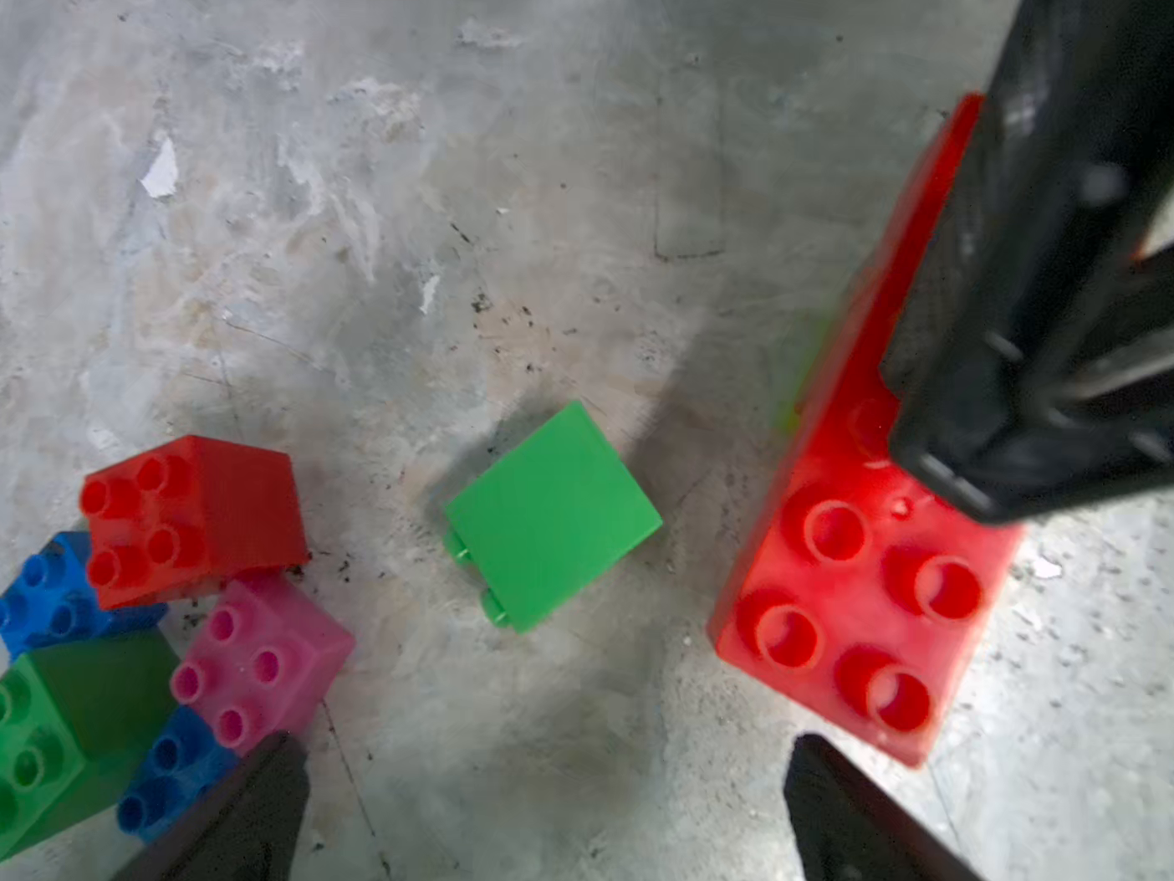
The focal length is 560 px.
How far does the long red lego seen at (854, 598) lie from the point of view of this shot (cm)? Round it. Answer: Somewhere near 10 cm.
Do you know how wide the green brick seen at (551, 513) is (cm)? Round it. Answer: 4 cm wide.
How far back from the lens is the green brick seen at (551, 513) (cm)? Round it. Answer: It's roughly 12 cm from the lens.
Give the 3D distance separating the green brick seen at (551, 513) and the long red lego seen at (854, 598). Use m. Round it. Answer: Approximately 0.06 m.
